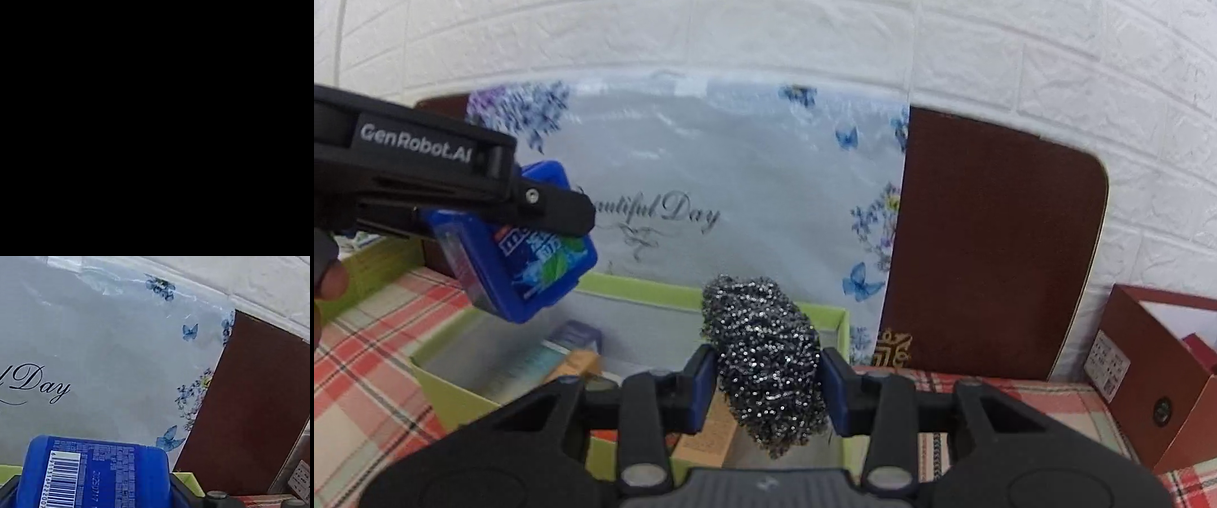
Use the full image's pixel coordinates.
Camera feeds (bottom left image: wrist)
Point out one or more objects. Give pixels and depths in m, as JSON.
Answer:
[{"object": "blue box", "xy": [94, 496], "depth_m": 0.116}]

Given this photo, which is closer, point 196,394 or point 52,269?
point 52,269

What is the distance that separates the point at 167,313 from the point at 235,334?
89 millimetres

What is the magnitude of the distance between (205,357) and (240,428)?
0.124m

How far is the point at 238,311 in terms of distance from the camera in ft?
1.214

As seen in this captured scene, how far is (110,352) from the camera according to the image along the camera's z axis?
326 millimetres

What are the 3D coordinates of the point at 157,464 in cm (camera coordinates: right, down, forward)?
(0.2, 3.1, 13.4)

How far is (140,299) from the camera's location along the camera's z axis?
31.7cm

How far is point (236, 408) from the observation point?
428mm

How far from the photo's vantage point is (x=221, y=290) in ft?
1.226

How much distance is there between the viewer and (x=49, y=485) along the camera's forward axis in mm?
115

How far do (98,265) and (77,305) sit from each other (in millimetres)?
39

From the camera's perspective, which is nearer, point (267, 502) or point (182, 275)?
point (182, 275)

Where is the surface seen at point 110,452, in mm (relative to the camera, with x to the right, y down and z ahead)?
(-17, 27, 133)

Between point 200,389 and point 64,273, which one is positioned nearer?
point 64,273

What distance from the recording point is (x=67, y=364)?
0.313 metres

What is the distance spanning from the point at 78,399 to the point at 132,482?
219 mm

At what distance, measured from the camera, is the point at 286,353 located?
42.6 centimetres
